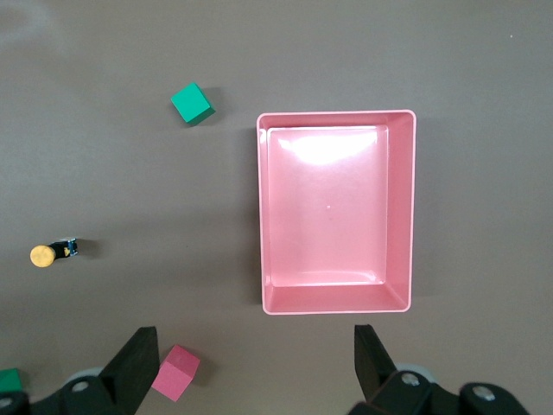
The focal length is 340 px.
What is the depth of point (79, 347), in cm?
66.9
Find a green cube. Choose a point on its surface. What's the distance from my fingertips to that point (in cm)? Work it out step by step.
Where the fingertips would meet: pixel (256, 330), depth ≈ 16.4 cm
Green cube: pixel (191, 103), depth ≈ 55.4 cm
Forward = object depth - fingertip depth = 55.4 - 16.4 = 39.0 cm
Right of the fingertips ≈ -13.4 cm
Down from the fingertips ≈ -23.5 cm
Distance = sqrt(forward^2 + right^2 + down^2) = sqrt(39.0^2 + (-13.4)^2 + (-23.5)^2) = 47.5 cm
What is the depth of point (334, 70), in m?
0.589
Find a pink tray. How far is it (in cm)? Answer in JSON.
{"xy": [337, 170], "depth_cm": 61.1}
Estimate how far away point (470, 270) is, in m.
0.634
